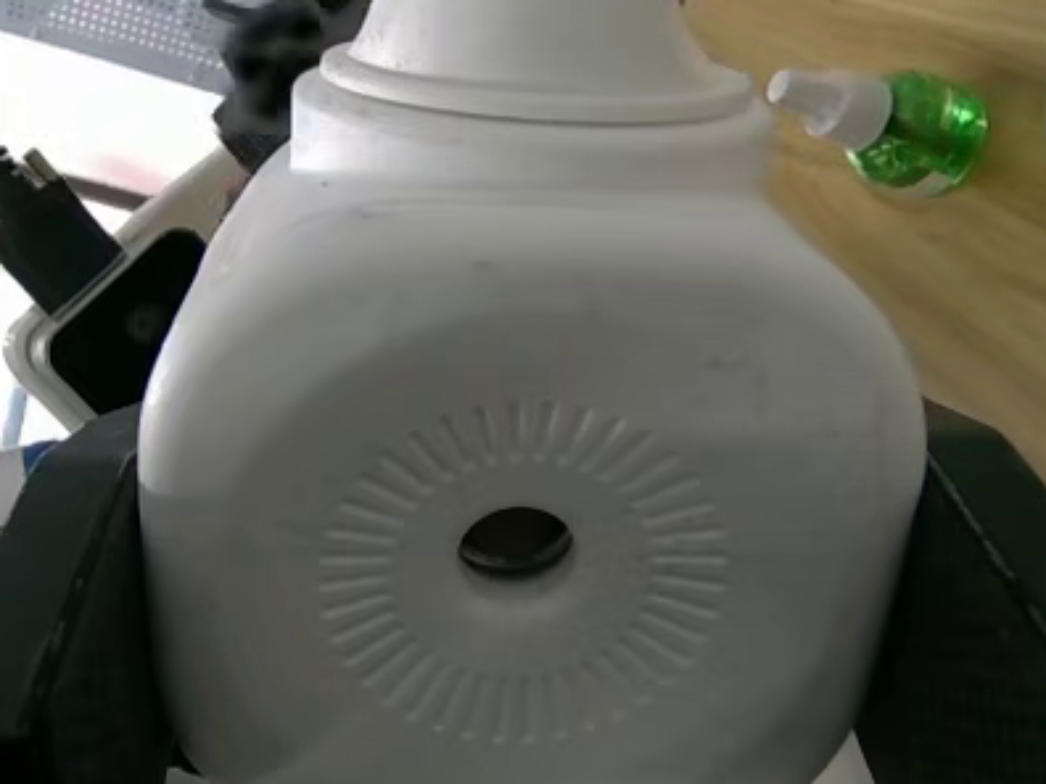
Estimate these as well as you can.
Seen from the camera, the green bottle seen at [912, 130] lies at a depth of 37.2 centimetres.
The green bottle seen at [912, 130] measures 3.9 centimetres across.
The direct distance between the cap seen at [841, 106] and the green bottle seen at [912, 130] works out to 2.8 centimetres.
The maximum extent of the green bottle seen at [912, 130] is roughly 6.1 centimetres.
